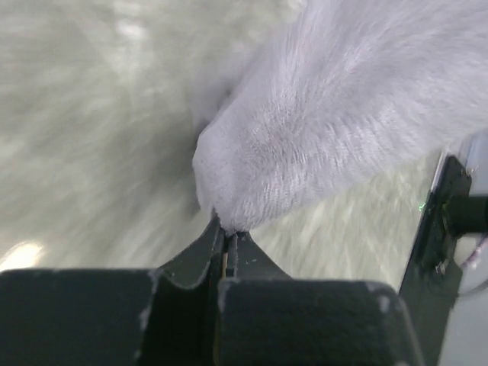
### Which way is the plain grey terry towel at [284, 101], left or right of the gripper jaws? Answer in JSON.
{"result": "right"}

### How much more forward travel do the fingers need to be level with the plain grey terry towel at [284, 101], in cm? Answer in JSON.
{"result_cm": 4.2}

